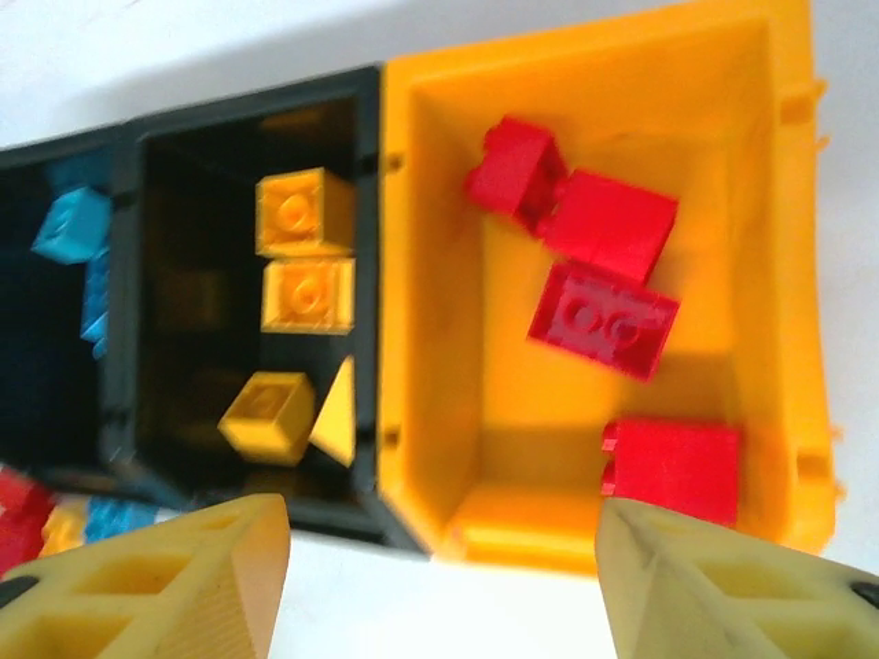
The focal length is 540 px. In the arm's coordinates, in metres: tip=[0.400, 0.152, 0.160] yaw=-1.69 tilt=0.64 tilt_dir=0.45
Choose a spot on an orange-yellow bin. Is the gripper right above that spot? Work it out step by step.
Orange-yellow bin: at (440, 371)
Where the gripper would land: (568, 431)
Offset right in the picture ≈ -0.038 m
Offset up in the picture ≈ 0.026 m
Picture right, in the arm's axes = (cos(yaw), sin(yaw)) = (cos(-1.69), sin(-1.69)) = (-0.119, -0.993)
Picture up, in the arm's axes = (-sin(yaw), cos(yaw)) = (0.993, -0.119)
Move = offset right · picture right + offset up · picture up = -0.038 · (-0.119, -0.993) + 0.026 · (0.993, -0.119) = (0.030, 0.035) m
New position = tip + move = (0.400, 0.152) + (0.030, 0.035) = (0.430, 0.187) m
Distance to move = √(0.030² + 0.035²) = 0.046 m
Lined up (within 0.02 m)? 0.046 ≥ 0.02, so no
